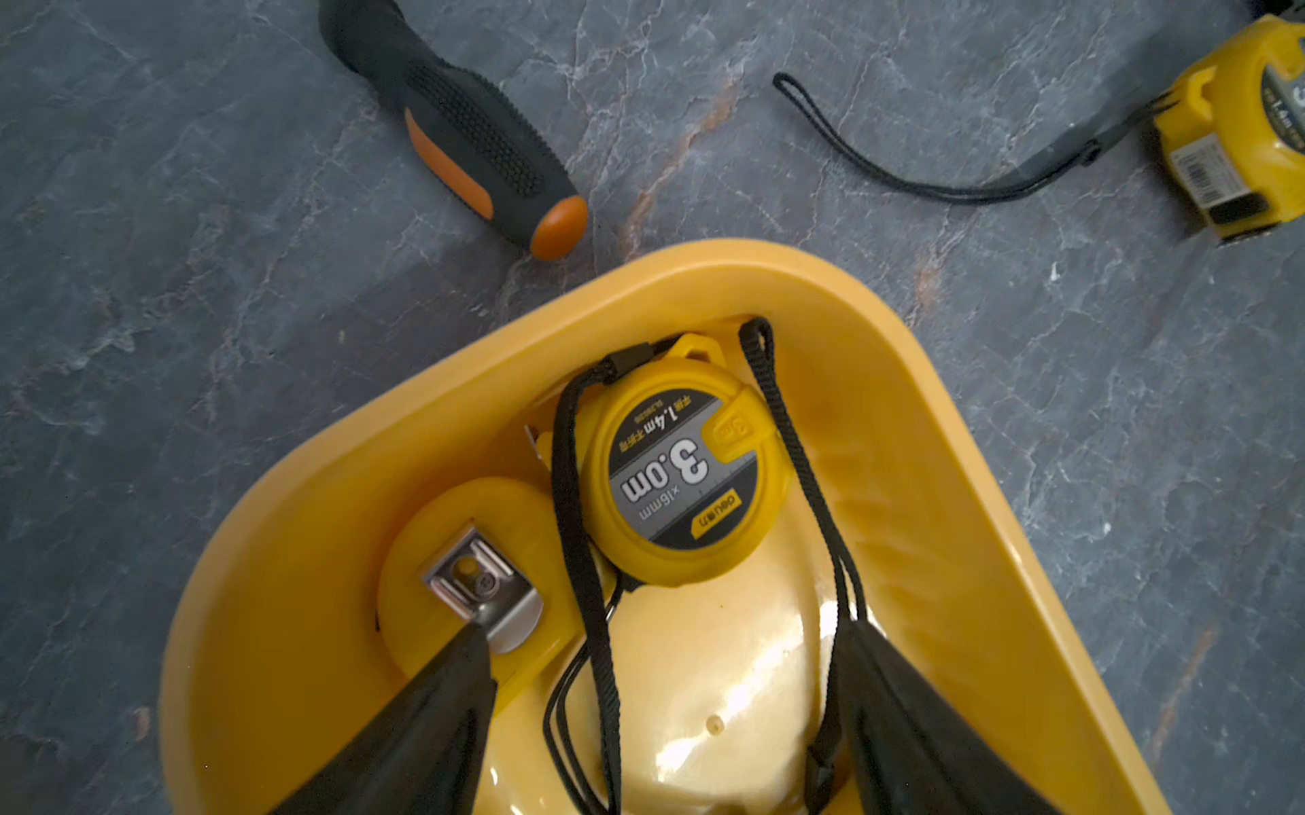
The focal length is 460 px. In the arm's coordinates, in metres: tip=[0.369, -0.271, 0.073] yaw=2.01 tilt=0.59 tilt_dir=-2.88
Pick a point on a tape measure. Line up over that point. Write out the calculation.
Tape measure: at (682, 469)
Spot straight below the gripper: (644, 592)
Offset right in the picture: about 0.009 m
Offset up in the picture: about 0.035 m
Picture right, in the arm's axes = (cos(yaw), sin(yaw)) = (cos(2.01), sin(2.01)) = (-0.425, 0.905)
Picture up, in the arm's axes = (-sin(yaw), cos(yaw)) = (-0.905, -0.425)
Move = offset right * picture right + offset up * picture up = 0.009 * (-0.425, 0.905) + 0.035 * (-0.905, -0.425) = (-0.036, -0.007) m
New position = tip + move = (0.369, -0.271) + (-0.036, -0.007) = (0.333, -0.278) m
Distance to move = sqrt((-0.036)^2 + (-0.007)^2) = 0.037 m
Lined up before moving (within 0.02 m)? 0.037 >= 0.02, so no
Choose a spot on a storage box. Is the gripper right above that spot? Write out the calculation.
Storage box: at (938, 452)
Spot straight below the gripper: (644, 592)
Offset right in the picture: about 0.063 m
Offset up in the picture: about 0.039 m
Picture right, in the arm's axes = (cos(yaw), sin(yaw)) = (cos(2.01), sin(2.01)) = (-0.425, 0.905)
Picture up, in the arm's axes = (-sin(yaw), cos(yaw)) = (-0.905, -0.425)
Move = offset right * picture right + offset up * picture up = 0.063 * (-0.425, 0.905) + 0.039 * (-0.905, -0.425) = (-0.062, 0.040) m
New position = tip + move = (0.369, -0.271) + (-0.062, 0.040) = (0.307, -0.231) m
Distance to move = sqrt((-0.062)^2 + 0.040^2) = 0.074 m
Lined up (within 0.02 m)? 0.074 >= 0.02, so no
